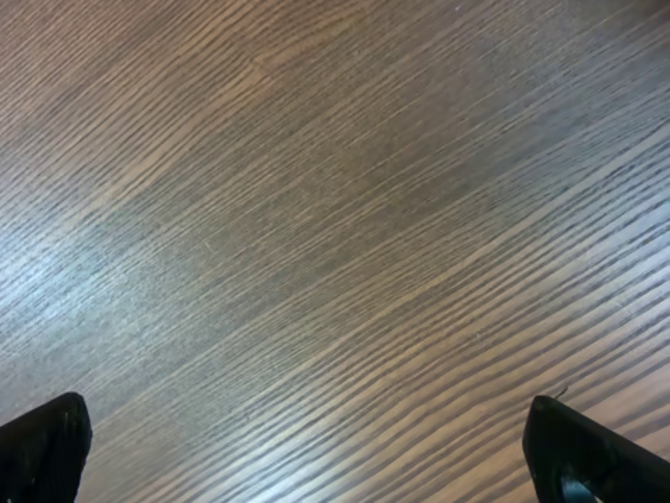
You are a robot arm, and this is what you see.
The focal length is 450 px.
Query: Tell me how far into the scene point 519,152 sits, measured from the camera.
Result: approximately 0.215 m
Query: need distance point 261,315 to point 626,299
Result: approximately 0.181 m
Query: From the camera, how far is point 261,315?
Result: approximately 0.228 m
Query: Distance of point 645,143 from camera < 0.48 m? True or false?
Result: true
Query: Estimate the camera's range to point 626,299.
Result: approximately 0.231 m
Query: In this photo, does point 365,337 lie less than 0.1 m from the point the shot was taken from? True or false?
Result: false
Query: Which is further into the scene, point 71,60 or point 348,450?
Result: point 348,450
